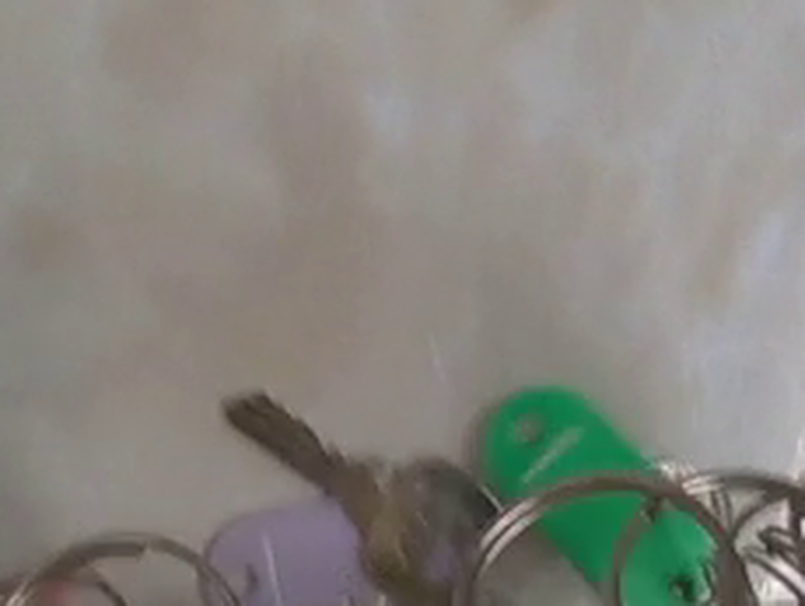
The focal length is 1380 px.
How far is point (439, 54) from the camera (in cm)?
23.9
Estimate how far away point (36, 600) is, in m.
0.248
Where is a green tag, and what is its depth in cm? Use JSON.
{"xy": [544, 436], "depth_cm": 24.5}
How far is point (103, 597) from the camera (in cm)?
24.8
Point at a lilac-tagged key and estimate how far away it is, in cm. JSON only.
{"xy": [285, 558], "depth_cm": 24.8}
